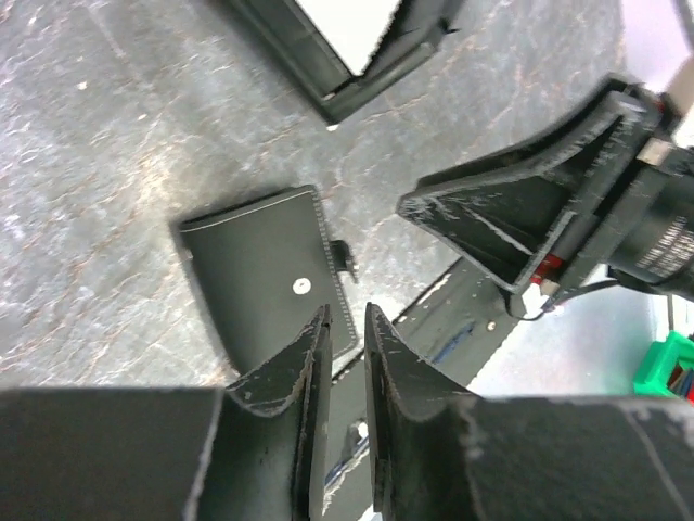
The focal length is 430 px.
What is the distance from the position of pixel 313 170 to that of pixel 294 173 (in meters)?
0.015

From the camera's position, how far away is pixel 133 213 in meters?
0.206

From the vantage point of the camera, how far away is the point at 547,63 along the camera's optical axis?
0.423 m

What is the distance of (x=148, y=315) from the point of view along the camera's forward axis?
21.6 centimetres

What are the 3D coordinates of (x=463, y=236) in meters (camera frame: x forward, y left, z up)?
(0.235, -0.061, 0.014)

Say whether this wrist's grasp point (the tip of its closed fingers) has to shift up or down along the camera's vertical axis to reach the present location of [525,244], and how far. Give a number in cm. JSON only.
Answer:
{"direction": "up", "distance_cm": 2.8}

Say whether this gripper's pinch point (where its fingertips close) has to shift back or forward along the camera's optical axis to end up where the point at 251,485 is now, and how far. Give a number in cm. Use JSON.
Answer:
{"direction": "back", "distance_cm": 10.4}

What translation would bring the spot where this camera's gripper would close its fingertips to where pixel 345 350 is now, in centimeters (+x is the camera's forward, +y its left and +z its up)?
(14.1, 0.3, -4.1)

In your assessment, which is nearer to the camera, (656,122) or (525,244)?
(656,122)

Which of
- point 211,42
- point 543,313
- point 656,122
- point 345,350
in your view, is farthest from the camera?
point 543,313

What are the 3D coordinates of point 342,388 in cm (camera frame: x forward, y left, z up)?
(30.5, 0.8, -9.1)

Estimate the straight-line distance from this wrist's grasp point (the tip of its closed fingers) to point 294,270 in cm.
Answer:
10.1

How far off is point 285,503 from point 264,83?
8.96 inches

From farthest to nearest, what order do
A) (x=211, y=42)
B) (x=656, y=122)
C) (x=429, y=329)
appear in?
(x=429, y=329) > (x=211, y=42) > (x=656, y=122)

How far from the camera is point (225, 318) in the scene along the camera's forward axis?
0.747 feet

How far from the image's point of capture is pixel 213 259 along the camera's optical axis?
0.219 metres

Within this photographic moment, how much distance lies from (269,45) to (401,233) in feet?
0.537

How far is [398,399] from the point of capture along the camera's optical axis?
0.217ft

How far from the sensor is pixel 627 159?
0.171 meters

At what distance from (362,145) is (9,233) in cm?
20.0

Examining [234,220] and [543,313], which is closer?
[234,220]

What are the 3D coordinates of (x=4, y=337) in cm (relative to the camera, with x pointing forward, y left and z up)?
(18.1, 15.0, -3.2)

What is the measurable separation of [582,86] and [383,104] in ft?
1.020

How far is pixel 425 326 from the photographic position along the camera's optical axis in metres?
0.354

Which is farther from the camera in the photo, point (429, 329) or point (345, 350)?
point (429, 329)

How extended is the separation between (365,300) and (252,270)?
0.340 ft

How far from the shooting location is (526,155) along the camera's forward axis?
0.730ft
